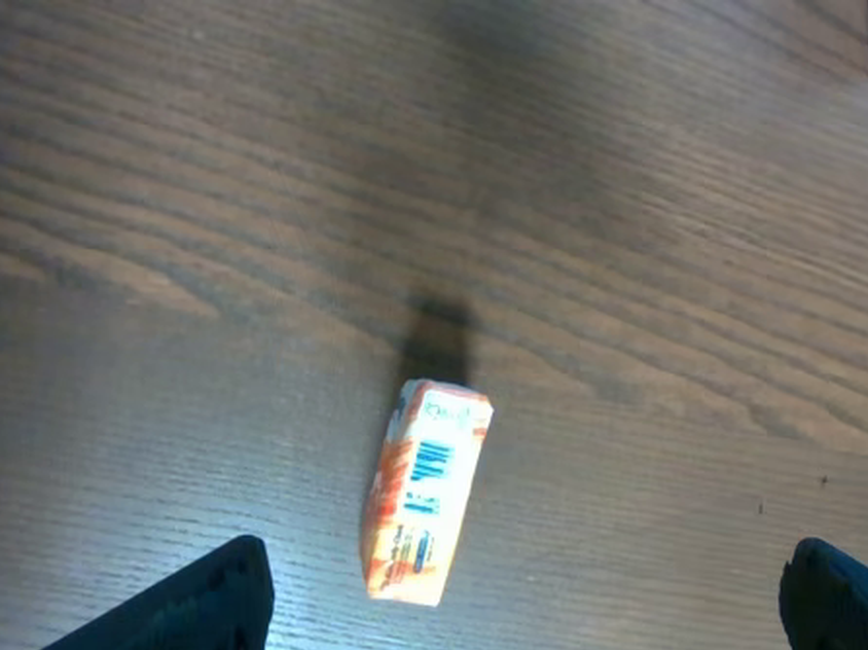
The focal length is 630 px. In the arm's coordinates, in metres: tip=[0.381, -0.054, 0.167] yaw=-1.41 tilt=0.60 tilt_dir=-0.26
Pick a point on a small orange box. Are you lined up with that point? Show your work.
Small orange box: at (442, 417)
Spot straight below the gripper: (420, 478)
Offset right in the picture ≈ 0.007 m
Offset up in the picture ≈ 0.020 m
Picture right, in the arm's axes = (cos(yaw), sin(yaw)) = (cos(-1.41), sin(-1.41)) = (0.160, -0.987)
Picture up, in the arm's axes = (-sin(yaw), cos(yaw)) = (0.987, 0.160)
Move = offset right × picture right + offset up × picture up = 0.007 × (0.160, -0.987) + 0.020 × (0.987, 0.160) = (0.021, -0.004) m
Goal = tip + move = (0.381, -0.054) + (0.021, -0.004) = (0.402, -0.058) m
Length of the move = √(0.021² + (-0.004)²) = 0.021 m
Lined up (within 0.02 m)? 0.021 ≥ 0.02, so no
